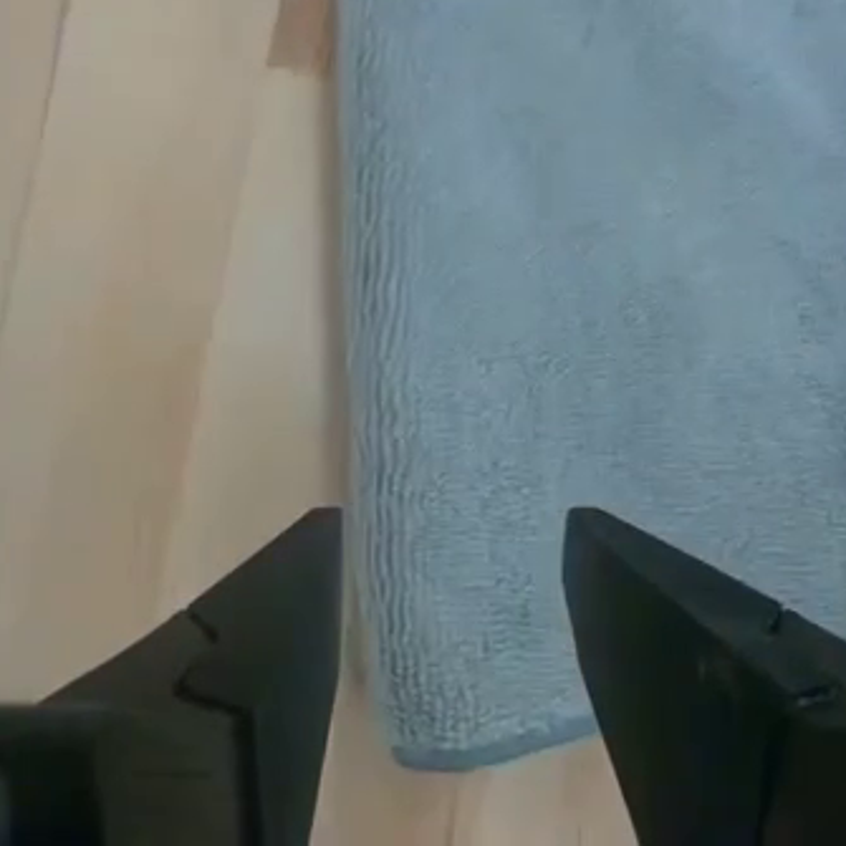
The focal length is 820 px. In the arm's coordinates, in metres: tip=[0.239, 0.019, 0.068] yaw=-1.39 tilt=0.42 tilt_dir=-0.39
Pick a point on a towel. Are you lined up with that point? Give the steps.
Towel: pixel (612, 89)
Spot straight below the gripper: (336, 469)
Error right in the image ≈ 0.070 m
Error up in the image ≈ 0.096 m
Image right, in the arm's axes = (cos(yaw), sin(yaw)) = (cos(-1.39), sin(-1.39)) = (0.180, -0.984)
Image up, in the arm's axes = (-sin(yaw), cos(yaw)) = (0.984, 0.180)
Move = error right × image right + error up × image up = 0.070 × (0.180, -0.984) + 0.096 × (0.984, 0.180) = (0.107, -0.052) m
Target = tip + move = (0.239, 0.019) + (0.107, -0.052) = (0.346, -0.033) m
Distance to move = √(0.107² + (-0.052)²) = 0.119 m
Lined up (within 0.02 m)? 0.119 ≥ 0.02, so no
